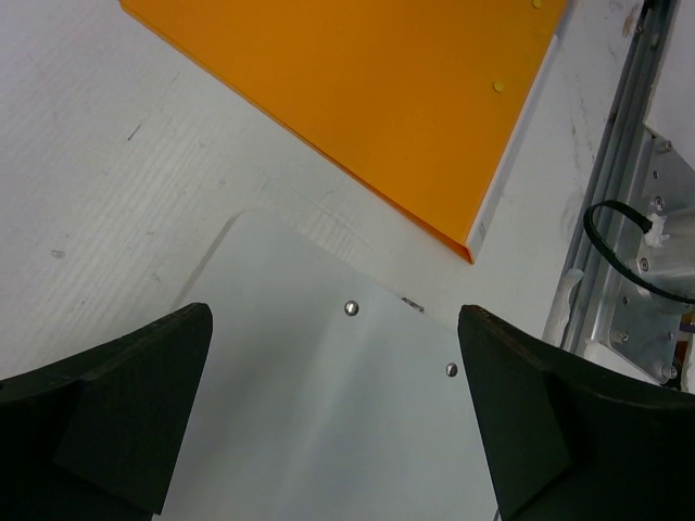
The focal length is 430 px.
Imagine someone sliding the metal rail at (620, 163) over to the folder at (326, 434). Right or left, in the image?
=> Left.
Would moving the gripper ahead by 0.1 m carry its fingertips past the metal rail at (620, 163)? Reply YES or NO.
=> NO.
On the screen, to get to the metal rail at (620, 163), which vertical direction does the folder at (326, 434) need to take?
=> Up.
What is the depth of the metal rail at (620, 163) relative to the folder at (326, 434), as seen from the camera: farther or closer?
=> Farther.
